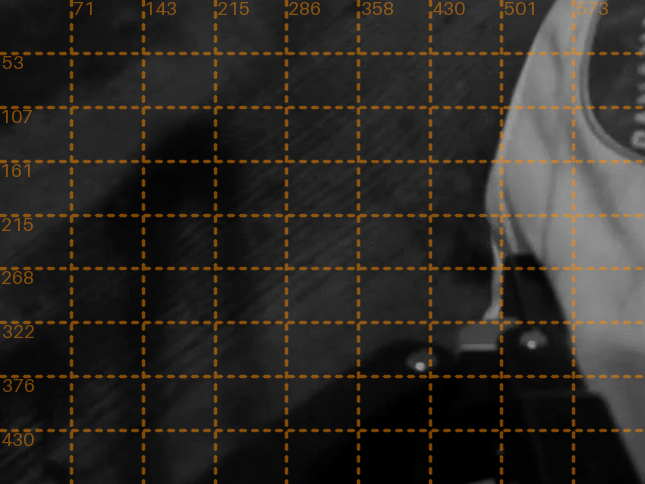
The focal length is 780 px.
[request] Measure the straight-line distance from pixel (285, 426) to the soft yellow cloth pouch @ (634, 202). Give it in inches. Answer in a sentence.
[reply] The soft yellow cloth pouch @ (634, 202) lies at a distance from pixel (285, 426) of about 2.9 inches.
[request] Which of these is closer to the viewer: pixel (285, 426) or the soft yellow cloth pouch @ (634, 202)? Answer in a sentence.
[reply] Between pixel (285, 426) and the soft yellow cloth pouch @ (634, 202), the one more in the foreground is pixel (285, 426).
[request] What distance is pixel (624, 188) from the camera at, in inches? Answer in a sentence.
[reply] Pixel (624, 188) appears at a camera distance of 5.3 inches.
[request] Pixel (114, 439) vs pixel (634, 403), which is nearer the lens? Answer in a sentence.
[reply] Of pixel (114, 439) and pixel (634, 403), the camera is closer to pixel (634, 403).
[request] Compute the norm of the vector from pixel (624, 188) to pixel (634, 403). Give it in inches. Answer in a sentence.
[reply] The distance from pixel (624, 188) to pixel (634, 403) is 1.5 inches.
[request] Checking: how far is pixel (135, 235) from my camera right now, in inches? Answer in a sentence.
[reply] The depth of pixel (135, 235) is 8.2 inches.
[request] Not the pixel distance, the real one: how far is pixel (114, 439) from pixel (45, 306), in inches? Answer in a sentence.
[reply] The actual distance between pixel (114, 439) and pixel (45, 306) is close to 1.5 inches.
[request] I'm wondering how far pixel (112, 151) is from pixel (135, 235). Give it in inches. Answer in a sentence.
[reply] Pixel (135, 235) and pixel (112, 151) are 0.9 inches apart.
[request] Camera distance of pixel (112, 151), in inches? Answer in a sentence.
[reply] Pixel (112, 151) has a depth from the camera of 8.2 inches.
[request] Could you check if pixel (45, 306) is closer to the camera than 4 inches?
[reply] no
